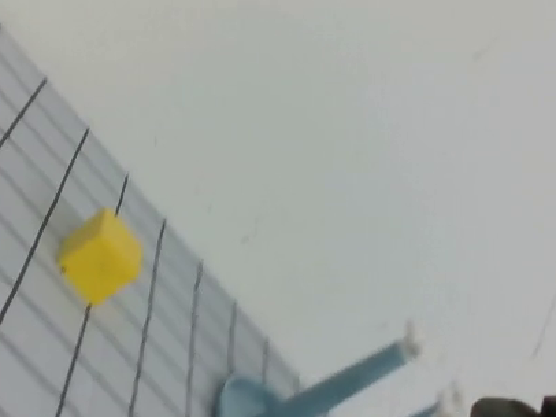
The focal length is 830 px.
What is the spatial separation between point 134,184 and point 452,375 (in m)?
0.358

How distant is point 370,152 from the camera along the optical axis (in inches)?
27.28

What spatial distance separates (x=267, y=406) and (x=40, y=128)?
0.269m

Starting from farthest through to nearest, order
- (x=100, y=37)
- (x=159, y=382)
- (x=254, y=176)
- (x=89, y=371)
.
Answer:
(x=254, y=176) > (x=100, y=37) > (x=159, y=382) > (x=89, y=371)

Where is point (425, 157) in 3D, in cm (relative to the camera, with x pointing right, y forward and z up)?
(12.0, 70.0, 4.2)

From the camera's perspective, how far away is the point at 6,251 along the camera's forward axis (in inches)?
17.06

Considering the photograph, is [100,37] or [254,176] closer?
[100,37]

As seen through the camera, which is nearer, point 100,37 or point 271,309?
point 100,37

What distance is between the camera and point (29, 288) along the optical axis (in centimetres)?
43.2

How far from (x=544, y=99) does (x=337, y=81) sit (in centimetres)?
16.6

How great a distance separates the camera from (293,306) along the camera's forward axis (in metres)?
0.751

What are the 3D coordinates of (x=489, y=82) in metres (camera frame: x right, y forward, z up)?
(0.165, 0.677, 0.098)

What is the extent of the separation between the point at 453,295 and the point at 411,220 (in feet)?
0.296

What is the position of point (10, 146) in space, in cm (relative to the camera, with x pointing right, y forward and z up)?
(-16.6, 51.2, 3.9)

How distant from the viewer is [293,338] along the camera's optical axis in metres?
0.765

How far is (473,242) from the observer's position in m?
0.740

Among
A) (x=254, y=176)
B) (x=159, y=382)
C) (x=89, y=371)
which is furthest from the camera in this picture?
(x=254, y=176)

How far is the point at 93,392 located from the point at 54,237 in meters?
0.108

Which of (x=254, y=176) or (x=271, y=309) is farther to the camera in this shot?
(x=271, y=309)

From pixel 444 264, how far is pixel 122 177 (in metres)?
0.293

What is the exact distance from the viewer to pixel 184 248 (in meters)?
0.695

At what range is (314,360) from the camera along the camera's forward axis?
77.8 cm

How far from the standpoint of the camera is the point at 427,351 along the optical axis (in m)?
0.788
